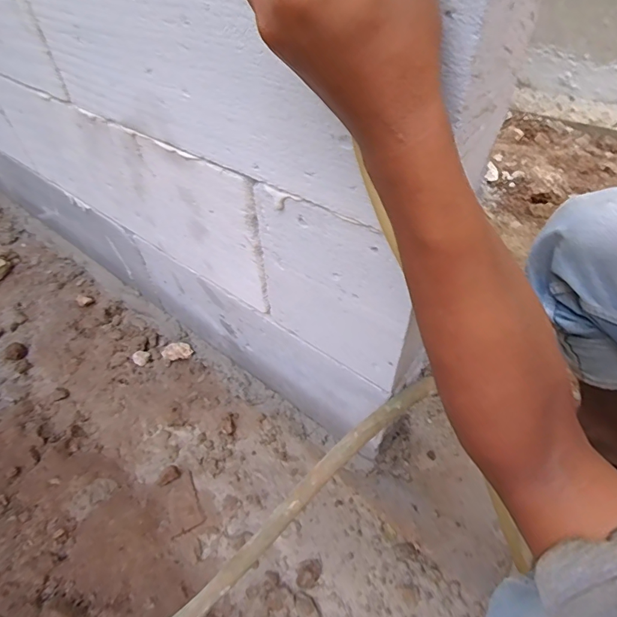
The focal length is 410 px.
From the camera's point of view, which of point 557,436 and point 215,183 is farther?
point 215,183

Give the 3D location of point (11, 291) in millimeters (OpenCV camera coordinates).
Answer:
(-663, -40, 884)

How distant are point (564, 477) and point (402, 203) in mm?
176

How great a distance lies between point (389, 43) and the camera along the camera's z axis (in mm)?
165

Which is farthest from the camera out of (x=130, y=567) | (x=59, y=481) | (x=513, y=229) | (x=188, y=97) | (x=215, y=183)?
(x=513, y=229)

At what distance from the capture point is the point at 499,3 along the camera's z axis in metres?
0.188

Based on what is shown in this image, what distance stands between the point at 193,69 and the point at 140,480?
21.98 inches

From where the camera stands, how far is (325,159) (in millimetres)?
295

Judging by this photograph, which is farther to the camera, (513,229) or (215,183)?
(513,229)

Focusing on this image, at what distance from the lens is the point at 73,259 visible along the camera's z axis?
0.928m

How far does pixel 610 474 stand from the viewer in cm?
24.5

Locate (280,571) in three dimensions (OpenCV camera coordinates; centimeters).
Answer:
(-3.7, 33.0, 54.3)

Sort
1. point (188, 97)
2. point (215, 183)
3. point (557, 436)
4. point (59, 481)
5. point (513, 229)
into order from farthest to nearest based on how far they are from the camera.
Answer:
point (513, 229) → point (59, 481) → point (215, 183) → point (188, 97) → point (557, 436)

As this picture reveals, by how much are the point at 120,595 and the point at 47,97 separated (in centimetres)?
63.4

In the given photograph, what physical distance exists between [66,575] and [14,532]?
0.104 metres

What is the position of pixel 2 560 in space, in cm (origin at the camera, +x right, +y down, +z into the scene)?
(-38.9, 31.7, 52.3)

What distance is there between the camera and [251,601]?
521 millimetres

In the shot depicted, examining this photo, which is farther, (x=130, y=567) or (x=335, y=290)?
(x=130, y=567)

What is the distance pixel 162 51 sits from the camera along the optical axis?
321mm

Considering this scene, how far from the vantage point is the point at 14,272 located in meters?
0.925

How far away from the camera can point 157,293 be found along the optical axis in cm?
73.4

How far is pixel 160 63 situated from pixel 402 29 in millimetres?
252

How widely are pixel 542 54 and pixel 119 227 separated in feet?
4.688
